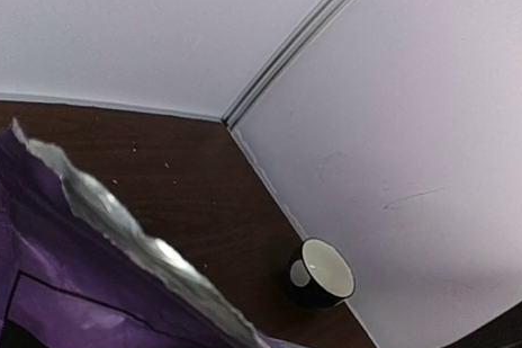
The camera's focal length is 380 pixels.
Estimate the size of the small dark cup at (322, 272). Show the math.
Actual span ~ 11.2 cm
Endpoints: (322, 241), (322, 308)
Span in pixels = 308 - 241 = 67 px
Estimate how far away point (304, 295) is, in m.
0.57
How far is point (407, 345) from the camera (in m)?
0.69
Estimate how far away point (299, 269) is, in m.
0.56
